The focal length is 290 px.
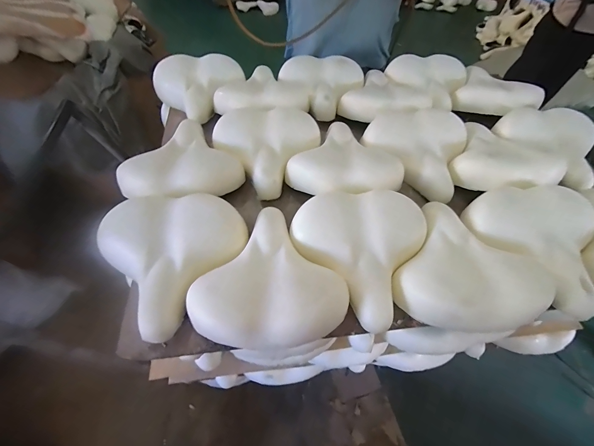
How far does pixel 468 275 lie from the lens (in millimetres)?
448

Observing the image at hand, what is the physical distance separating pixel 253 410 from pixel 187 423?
0.834 ft

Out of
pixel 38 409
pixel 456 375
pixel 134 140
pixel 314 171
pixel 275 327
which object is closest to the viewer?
pixel 275 327

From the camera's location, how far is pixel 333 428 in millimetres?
1096

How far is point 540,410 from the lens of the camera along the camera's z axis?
34.92 inches

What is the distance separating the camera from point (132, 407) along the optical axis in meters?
1.04

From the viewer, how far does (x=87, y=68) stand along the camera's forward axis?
1126 mm

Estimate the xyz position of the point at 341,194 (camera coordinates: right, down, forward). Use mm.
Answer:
(82, -52, 532)

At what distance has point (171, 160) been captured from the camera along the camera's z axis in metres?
0.59

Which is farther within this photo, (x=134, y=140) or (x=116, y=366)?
(x=134, y=140)

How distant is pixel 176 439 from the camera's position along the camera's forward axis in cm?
107.8

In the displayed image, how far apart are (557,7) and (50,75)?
2.10 meters

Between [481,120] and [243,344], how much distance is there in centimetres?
81.4

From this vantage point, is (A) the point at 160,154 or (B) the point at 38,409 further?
(B) the point at 38,409

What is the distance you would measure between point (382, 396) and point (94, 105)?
1.67 m

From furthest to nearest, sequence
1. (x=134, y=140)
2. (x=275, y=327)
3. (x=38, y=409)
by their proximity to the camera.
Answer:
(x=134, y=140) > (x=38, y=409) > (x=275, y=327)

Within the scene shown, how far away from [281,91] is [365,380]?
1.10m

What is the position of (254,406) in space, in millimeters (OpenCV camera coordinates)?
(-175, 752, 1183)

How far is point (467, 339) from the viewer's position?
1.848 feet

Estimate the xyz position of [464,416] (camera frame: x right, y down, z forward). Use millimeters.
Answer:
(605, 699, 1044)

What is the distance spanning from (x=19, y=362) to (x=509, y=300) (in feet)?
4.16

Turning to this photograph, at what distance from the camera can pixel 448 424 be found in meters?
1.05

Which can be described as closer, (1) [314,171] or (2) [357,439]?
(1) [314,171]
